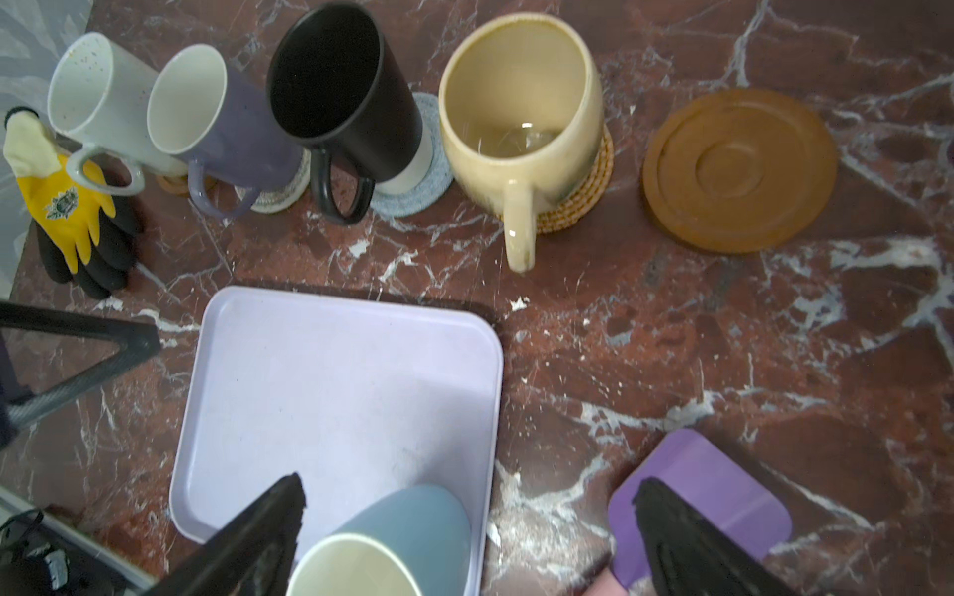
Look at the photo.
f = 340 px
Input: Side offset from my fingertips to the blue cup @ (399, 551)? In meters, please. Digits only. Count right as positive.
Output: -0.030
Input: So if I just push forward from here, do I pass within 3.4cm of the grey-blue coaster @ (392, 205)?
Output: Nope.
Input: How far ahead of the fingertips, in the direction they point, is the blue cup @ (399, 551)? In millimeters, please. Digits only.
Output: 32
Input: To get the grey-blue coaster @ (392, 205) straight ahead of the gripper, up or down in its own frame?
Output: up
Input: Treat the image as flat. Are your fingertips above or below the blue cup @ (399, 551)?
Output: Above.
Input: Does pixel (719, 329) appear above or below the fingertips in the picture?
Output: Above.
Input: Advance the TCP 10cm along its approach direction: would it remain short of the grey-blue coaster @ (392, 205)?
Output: Yep.
